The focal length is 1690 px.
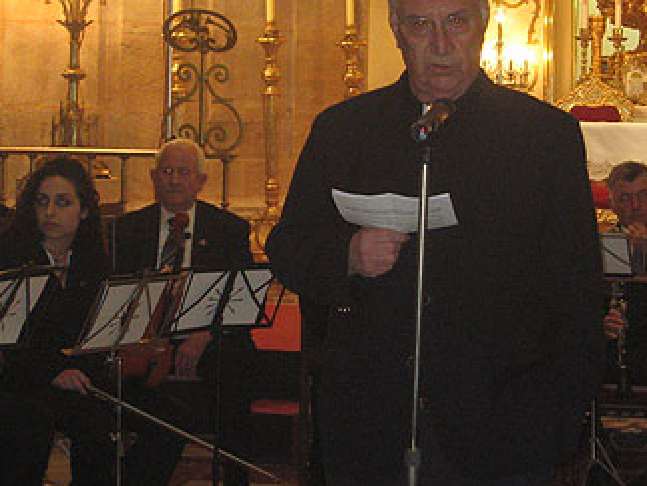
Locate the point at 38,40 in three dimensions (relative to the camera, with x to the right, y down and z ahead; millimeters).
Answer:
(-1878, -1333, 11104)

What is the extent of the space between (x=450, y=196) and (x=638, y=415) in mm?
5395

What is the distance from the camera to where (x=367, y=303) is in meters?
3.07

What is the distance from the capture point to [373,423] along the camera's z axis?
304 centimetres

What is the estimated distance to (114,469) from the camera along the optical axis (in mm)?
6010

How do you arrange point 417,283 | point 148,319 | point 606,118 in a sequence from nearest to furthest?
1. point 417,283
2. point 148,319
3. point 606,118

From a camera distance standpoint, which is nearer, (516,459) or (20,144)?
(516,459)

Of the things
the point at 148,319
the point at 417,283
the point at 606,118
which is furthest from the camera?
the point at 606,118

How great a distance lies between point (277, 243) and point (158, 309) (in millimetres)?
2211

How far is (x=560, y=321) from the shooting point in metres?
3.07

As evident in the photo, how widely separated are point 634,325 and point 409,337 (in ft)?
13.9

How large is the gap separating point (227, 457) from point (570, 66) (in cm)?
1155

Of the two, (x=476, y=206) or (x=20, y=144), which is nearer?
(x=476, y=206)

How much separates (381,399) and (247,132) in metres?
8.85

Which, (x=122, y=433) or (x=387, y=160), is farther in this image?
(x=122, y=433)

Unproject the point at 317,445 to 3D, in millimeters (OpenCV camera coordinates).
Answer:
(-23, 803, 6746)

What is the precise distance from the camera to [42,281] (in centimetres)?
485

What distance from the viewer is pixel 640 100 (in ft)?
42.6

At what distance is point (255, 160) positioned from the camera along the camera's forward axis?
11.8 meters

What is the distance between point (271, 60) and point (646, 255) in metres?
4.21

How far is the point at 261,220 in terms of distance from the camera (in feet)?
37.2

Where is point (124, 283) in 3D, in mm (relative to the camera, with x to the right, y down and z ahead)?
(-598, 122, 5086)

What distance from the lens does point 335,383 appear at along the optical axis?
3.11 metres
